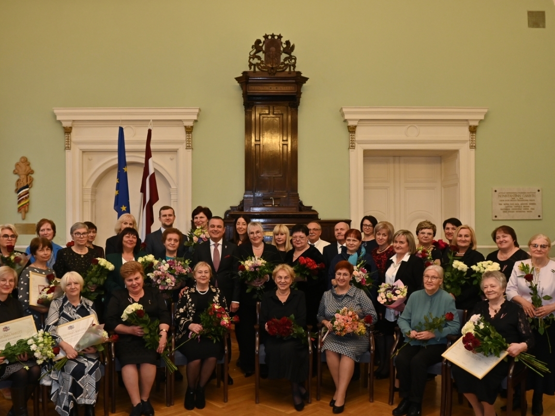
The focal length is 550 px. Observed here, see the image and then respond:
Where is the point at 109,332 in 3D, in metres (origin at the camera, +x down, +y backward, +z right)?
(1.04, -4.56, -1.40)

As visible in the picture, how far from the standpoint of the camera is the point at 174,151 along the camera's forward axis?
864 cm

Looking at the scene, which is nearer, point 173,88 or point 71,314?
point 71,314

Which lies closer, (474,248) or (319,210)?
(474,248)

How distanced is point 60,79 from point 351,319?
20.6 ft

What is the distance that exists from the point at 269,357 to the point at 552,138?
6.46 metres

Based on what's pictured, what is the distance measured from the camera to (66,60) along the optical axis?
8.47 meters

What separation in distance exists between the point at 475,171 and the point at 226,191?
3.98 meters

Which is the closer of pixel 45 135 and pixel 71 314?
pixel 71 314

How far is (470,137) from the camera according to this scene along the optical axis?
8714 mm

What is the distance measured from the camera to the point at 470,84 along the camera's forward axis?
28.6 ft

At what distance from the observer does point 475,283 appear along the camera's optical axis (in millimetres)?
4707

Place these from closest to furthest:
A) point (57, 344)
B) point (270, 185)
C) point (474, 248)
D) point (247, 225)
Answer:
point (57, 344)
point (474, 248)
point (247, 225)
point (270, 185)

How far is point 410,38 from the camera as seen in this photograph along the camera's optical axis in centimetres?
872

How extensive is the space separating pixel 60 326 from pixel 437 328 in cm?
301

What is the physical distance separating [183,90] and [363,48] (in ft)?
9.54

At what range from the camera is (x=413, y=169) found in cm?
942

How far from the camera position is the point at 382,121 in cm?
866

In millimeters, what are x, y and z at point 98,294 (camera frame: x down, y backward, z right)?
(766, -4842, -1588)

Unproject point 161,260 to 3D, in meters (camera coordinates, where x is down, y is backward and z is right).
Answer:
(0.49, -5.05, -1.07)

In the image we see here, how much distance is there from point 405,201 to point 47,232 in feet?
19.9

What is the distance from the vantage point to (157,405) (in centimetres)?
474

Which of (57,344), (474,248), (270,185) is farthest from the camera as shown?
(270,185)
